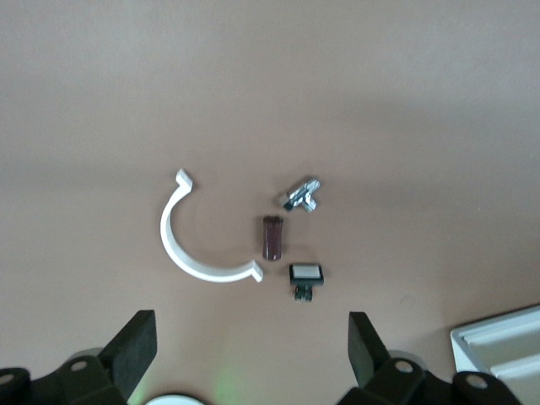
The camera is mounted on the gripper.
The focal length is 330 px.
Between the surface at column 91, row 154 and the surface at column 375, row 267, which is at greater depth? Answer: That's the surface at column 375, row 267.
Between the surface at column 325, row 153 and the surface at column 461, row 341, which is at greater depth? Answer: That's the surface at column 461, row 341.
How far into the scene is the surface at column 147, row 242, counting from the camera? (in mm) Answer: I'd say 492 mm.
Need depth of the surface at column 303, row 255 from the camera. (in mm) Answer: The depth is 507 mm.
Quick one: depth of the surface at column 10, row 256? (in mm) Answer: It's 495 mm away.
Estimate the true distance between the surface at column 10, row 256 and the surface at column 461, row 341. (in mm) Answer: Just about 733 mm.
